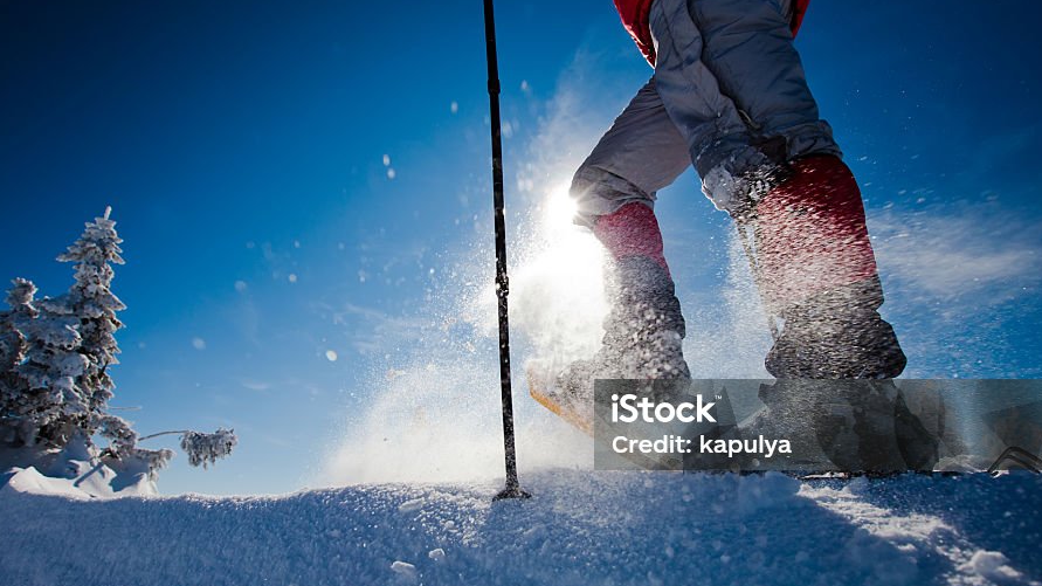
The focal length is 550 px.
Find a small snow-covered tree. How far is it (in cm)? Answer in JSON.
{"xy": [95, 307], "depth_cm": 473.3}
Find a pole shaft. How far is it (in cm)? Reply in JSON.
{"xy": [497, 227], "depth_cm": 105.8}
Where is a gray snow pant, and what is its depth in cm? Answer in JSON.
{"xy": [710, 95], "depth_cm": 101.5}
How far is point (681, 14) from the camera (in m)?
1.03
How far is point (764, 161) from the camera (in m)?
0.92
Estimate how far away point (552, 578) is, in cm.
61.4
